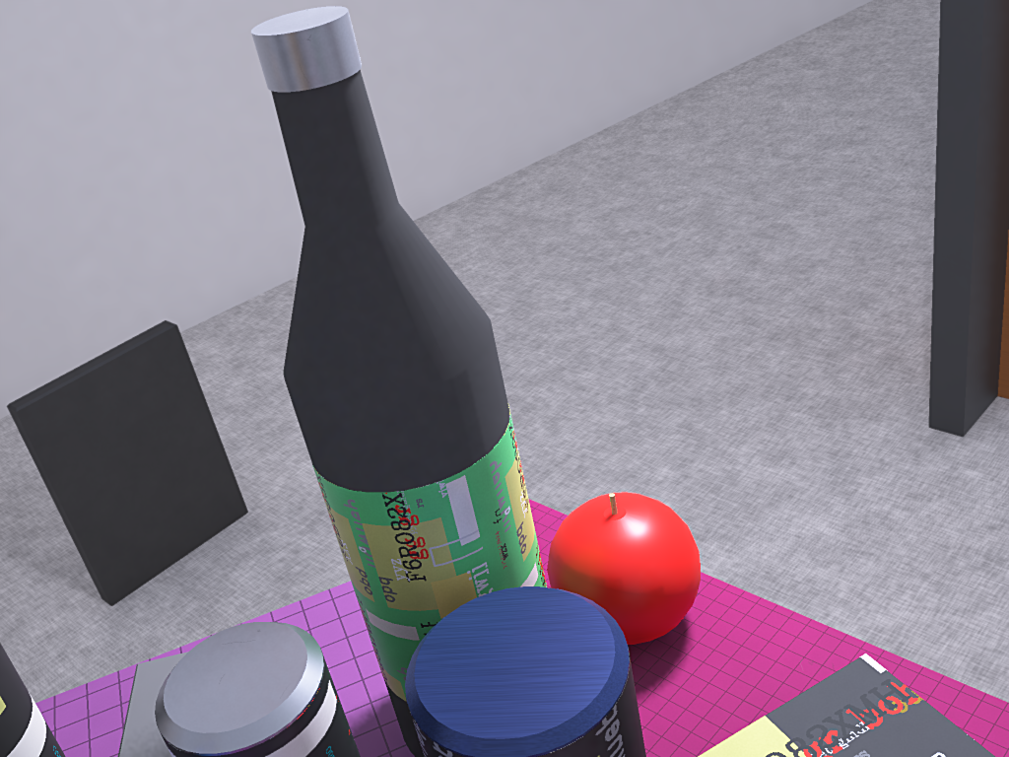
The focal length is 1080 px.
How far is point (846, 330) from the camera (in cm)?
233.3
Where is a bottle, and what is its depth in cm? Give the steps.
Location: (389, 368)
Edge pixels: (293, 405), (494, 339)
Size in pixels = √((494 - 293)² + (405 - 339)²) = 212 px
True size ≈ 7.3 cm
Distance from the camera = focal length · true size / size in pixels = 1080 · 7.3 / 212 = 37.2 cm
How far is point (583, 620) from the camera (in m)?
0.361
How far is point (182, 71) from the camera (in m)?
2.719
